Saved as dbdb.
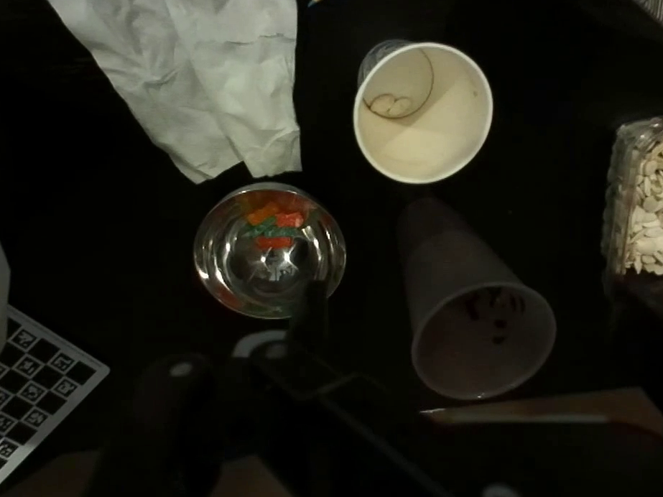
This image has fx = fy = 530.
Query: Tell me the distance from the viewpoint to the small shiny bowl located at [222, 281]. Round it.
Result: 0.44 m.
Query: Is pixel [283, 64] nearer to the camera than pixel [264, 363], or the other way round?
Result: Pixel [264, 363] is closer.
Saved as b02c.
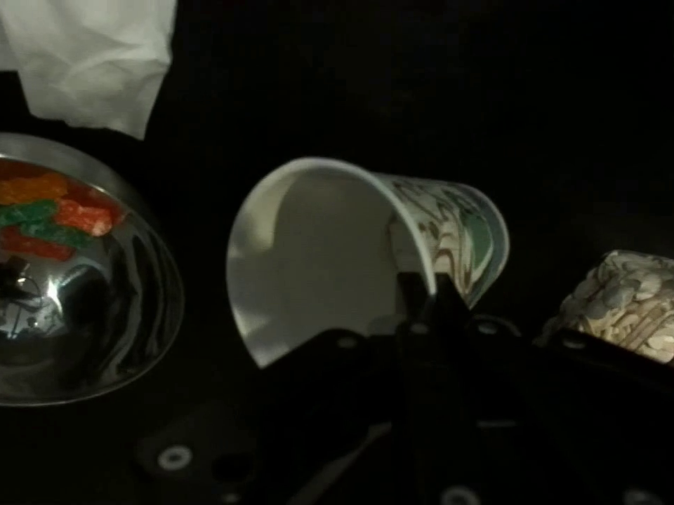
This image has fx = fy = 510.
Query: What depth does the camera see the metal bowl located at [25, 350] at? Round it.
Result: About 0.21 m from the camera.
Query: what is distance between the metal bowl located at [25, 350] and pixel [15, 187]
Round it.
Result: That's roughly 0.07 m.
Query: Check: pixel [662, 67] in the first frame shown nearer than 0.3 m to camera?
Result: no
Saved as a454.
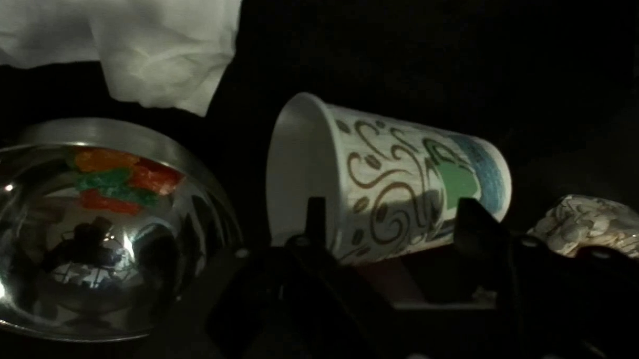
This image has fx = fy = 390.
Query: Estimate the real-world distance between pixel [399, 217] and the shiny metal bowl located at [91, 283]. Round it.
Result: That's roughly 0.15 m.
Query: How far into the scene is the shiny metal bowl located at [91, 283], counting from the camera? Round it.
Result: Depth: 0.19 m.
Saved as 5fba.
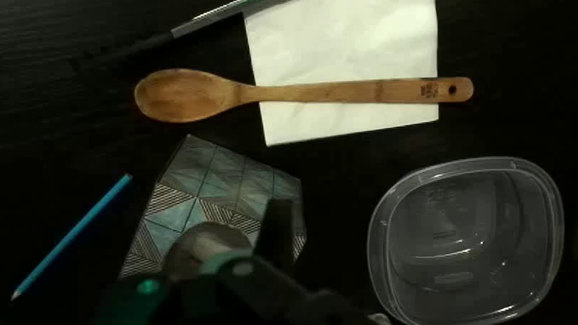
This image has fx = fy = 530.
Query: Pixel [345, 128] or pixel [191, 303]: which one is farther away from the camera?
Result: Pixel [345, 128] is the more distant one.
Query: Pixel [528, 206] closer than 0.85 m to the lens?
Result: yes
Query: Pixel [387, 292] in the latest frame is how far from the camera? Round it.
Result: Depth: 0.45 m.
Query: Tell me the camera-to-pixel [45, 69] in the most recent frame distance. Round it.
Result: Roughly 0.47 m from the viewpoint.
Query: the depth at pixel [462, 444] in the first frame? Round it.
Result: The depth is 0.08 m.
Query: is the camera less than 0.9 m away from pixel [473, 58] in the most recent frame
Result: yes
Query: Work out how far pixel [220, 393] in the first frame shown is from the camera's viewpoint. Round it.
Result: Looks like 0.11 m.
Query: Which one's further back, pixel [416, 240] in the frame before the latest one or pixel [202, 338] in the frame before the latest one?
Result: Farther: pixel [416, 240] in the frame before the latest one
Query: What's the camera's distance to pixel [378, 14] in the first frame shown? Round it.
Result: Maybe 0.40 m.
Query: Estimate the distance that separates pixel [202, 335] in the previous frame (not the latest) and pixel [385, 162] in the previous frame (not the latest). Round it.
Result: Around 0.10 m, point to point.
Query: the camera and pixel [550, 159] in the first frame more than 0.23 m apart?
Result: yes
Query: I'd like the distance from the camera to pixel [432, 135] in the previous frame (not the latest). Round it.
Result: Maybe 0.19 m.
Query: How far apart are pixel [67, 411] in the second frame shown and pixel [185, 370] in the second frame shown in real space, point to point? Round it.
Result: Around 0.08 m.
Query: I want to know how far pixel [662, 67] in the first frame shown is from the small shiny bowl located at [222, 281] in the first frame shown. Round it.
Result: I'd say 0.41 m.
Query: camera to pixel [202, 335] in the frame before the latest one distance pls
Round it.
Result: It's about 0.08 m away.
